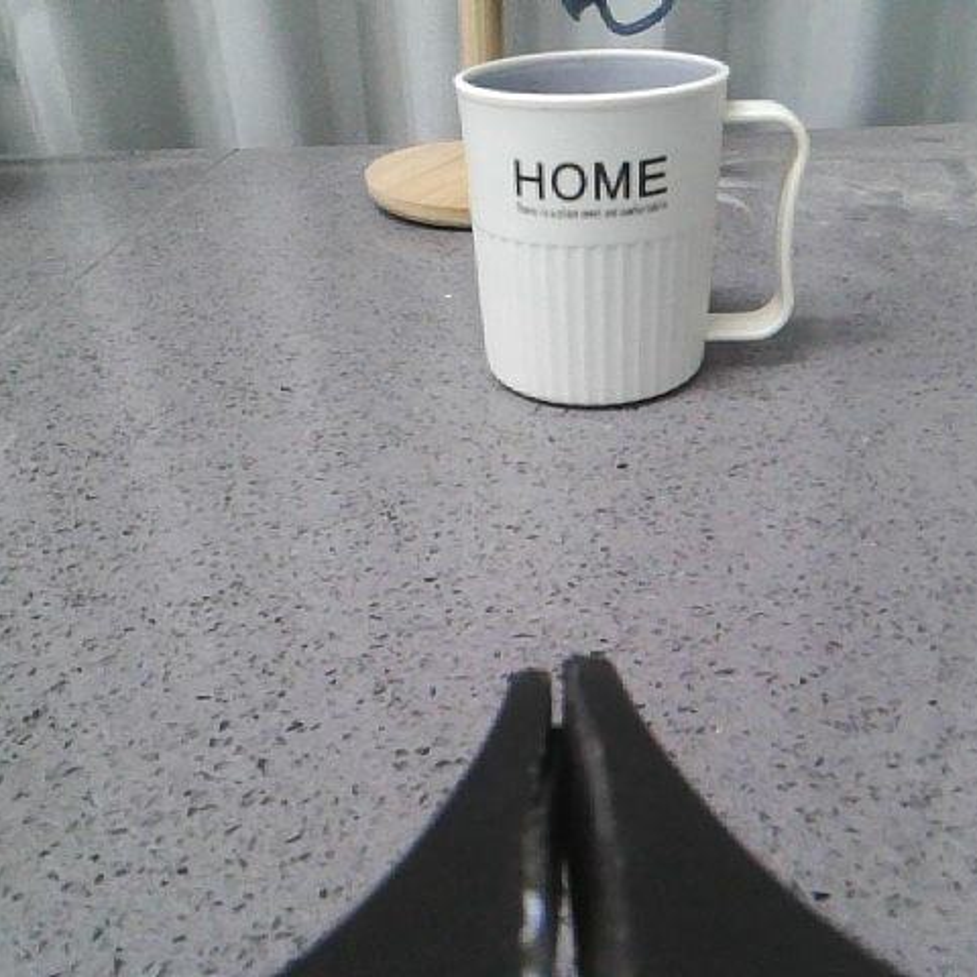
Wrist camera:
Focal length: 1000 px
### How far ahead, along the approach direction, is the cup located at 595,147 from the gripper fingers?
198 mm forward.

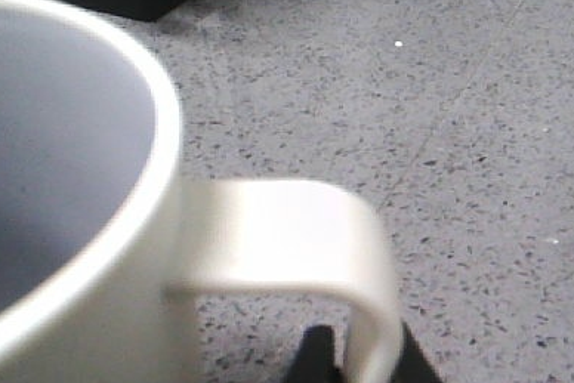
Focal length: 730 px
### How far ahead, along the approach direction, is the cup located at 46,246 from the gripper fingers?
8 mm forward.

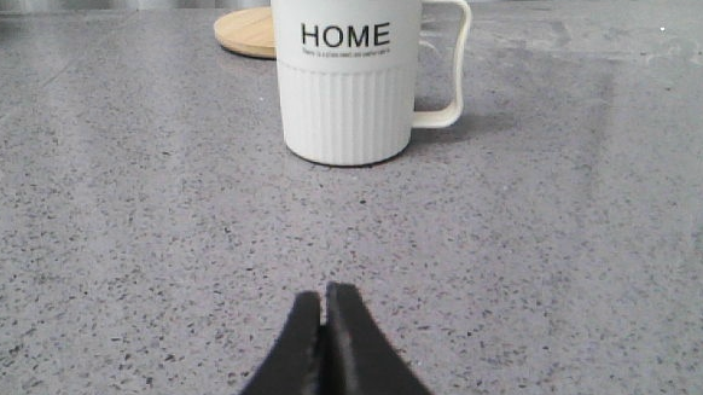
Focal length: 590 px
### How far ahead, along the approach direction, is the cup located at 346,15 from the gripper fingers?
199 mm forward.

